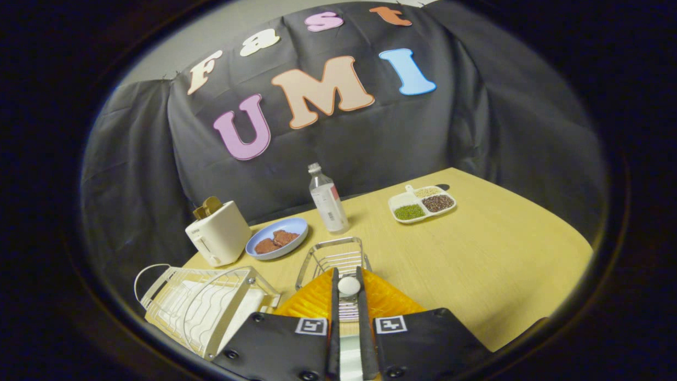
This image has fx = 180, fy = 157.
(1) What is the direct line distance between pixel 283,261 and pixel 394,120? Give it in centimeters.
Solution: 67.8cm
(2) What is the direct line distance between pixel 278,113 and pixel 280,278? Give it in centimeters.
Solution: 70.5cm
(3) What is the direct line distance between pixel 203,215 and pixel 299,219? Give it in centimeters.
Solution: 33.4cm
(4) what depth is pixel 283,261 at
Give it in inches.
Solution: 15.1in
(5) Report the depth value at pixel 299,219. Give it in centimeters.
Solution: 52.4cm
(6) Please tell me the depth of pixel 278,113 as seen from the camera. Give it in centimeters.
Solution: 67.9cm
